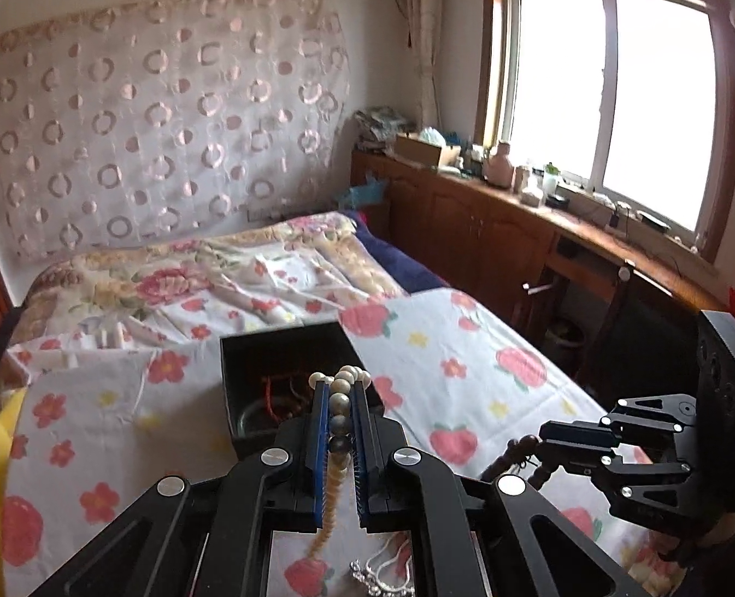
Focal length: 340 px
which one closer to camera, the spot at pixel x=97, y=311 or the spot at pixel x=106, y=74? the spot at pixel x=97, y=311
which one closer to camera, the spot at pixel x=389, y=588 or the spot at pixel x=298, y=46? the spot at pixel x=389, y=588
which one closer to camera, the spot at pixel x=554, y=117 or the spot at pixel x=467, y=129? the spot at pixel x=554, y=117
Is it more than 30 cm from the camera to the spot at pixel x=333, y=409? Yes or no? no
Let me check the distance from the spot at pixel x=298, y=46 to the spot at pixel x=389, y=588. 227.5 cm
